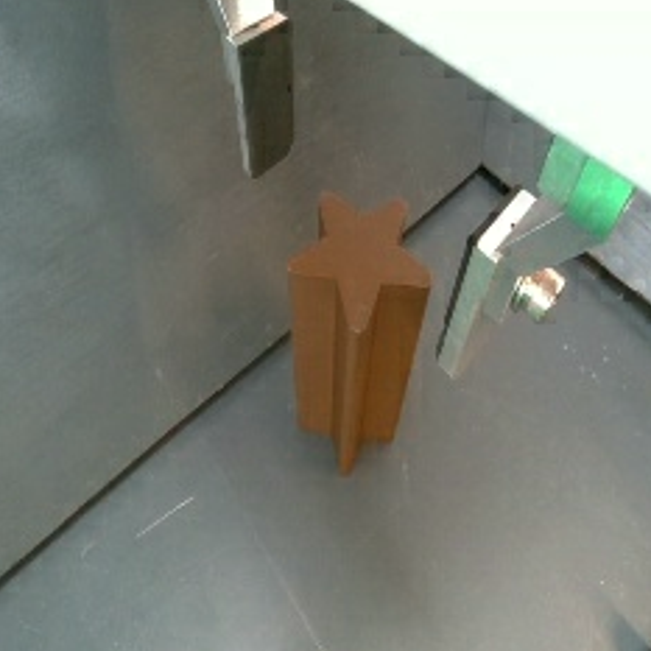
Prompt: Depth estimate for the spot at x=353, y=467, please. I need it in cm. Leave out the unit.
Response: 23.4

Prompt: Depth estimate for the spot at x=115, y=129, please. I need it in cm. Leave out the unit.
Response: 21.1

Prompt: Depth estimate for the spot at x=574, y=481, please. I need it in cm. Leave out the unit.
Response: 23.1

